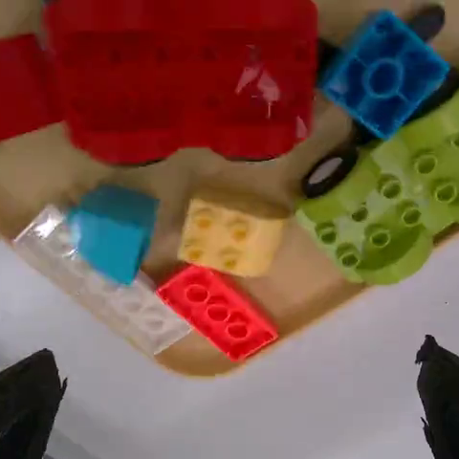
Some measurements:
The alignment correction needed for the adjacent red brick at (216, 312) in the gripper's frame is 1.2 cm left and 5.5 cm down.
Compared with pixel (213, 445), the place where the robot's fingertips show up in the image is higher.
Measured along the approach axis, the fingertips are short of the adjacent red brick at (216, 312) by 9.3 cm.
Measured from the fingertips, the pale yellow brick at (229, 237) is 8.5 cm away.
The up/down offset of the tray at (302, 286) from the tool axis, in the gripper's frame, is 4.7 cm down.
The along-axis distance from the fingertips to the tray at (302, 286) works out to 10.5 cm.
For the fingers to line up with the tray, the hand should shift 3.5 cm right.
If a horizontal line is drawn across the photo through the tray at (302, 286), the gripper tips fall below it.
